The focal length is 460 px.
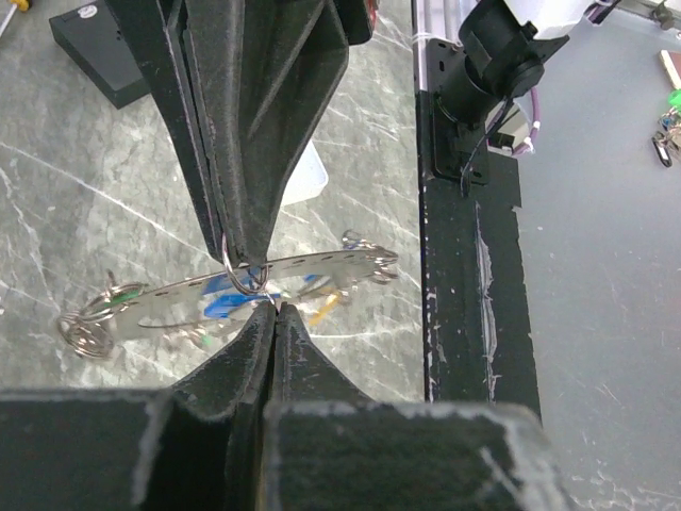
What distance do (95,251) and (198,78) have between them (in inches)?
12.42

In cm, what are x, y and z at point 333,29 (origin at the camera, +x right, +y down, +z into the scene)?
(-0.2, -7.1, 14.5)

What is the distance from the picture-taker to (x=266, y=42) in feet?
0.41

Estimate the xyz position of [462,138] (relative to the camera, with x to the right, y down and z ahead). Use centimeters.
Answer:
(13.7, -13.2, 53.7)

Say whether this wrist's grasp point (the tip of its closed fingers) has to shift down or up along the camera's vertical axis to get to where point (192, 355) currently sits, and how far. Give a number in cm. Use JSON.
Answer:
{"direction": "down", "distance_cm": 6.4}

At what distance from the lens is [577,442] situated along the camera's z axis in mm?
459

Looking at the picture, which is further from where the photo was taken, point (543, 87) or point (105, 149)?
point (543, 87)

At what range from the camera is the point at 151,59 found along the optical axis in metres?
0.11

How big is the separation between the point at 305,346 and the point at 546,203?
523mm

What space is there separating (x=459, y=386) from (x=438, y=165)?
23.5 cm

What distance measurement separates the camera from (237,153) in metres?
0.12

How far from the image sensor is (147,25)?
0.349 ft

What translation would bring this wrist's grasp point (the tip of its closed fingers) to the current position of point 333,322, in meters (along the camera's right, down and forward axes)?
(0.013, 0.042, 0.272)

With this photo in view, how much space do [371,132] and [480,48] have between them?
13.2 centimetres

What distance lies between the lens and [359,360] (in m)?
0.42

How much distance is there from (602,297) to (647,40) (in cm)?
48.1

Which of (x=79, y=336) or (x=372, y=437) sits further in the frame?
(x=79, y=336)

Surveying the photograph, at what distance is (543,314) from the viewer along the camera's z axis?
49.9 cm

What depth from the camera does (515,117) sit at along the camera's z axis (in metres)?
0.59

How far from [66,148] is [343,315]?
29.3 centimetres

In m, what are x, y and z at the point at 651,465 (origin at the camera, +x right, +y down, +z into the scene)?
(0.306, 0.208, 0.479)

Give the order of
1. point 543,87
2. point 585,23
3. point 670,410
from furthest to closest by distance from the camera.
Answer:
point 585,23 > point 543,87 > point 670,410

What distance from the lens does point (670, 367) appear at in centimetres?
53.4

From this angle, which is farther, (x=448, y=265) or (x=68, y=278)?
(x=448, y=265)

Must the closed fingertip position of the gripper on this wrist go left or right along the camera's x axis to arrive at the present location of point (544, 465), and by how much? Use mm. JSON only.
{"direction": "right", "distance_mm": 34}

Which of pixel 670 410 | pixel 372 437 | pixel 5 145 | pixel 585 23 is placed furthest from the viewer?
pixel 585 23

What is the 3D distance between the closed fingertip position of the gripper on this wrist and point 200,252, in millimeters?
274
